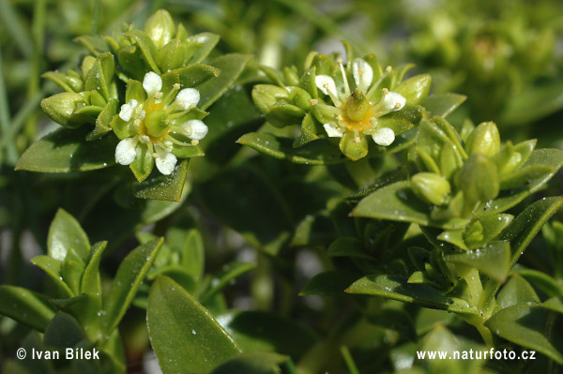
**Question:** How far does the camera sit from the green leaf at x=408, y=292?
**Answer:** 91 mm

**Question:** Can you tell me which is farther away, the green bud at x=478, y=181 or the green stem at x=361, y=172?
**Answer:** the green stem

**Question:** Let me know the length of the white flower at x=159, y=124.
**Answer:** 12 mm

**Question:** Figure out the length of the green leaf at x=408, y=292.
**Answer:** 13 mm

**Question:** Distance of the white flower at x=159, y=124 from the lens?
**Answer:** 98 mm

